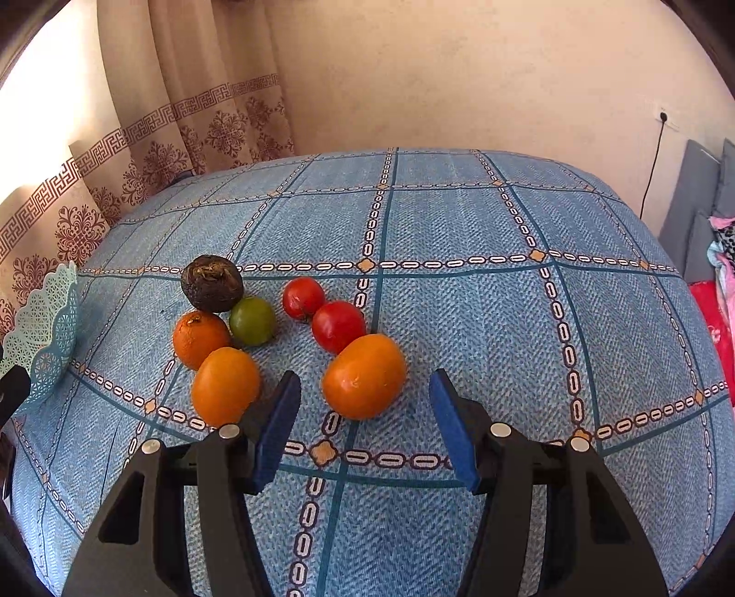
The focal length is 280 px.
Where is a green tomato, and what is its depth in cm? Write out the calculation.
Location: (251, 318)
Edges: (252, 296), (252, 346)
Span in pixels = 346 - 296 = 50 px
Actual span: about 3.0 cm
Depth = focal length * actual span / span in pixels = 280 * 3.0 / 50 = 16.8 cm
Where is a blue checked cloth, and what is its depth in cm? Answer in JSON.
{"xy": [509, 272], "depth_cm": 17.4}
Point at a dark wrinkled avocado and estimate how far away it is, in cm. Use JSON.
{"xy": [210, 280], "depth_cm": 14.7}
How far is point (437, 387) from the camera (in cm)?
10.7
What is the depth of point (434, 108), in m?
0.764
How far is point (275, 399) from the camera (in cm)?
9.3
